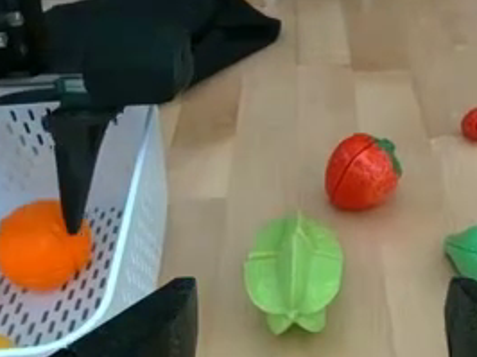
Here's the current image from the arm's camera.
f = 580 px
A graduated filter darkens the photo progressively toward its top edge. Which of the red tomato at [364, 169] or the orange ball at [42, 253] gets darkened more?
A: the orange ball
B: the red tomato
B
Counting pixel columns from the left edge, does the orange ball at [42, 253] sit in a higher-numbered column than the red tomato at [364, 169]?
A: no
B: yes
A
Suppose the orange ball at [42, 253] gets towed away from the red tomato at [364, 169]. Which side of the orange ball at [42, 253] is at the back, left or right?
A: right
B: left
A
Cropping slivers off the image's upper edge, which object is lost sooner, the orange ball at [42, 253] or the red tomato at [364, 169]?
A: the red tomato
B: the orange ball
A
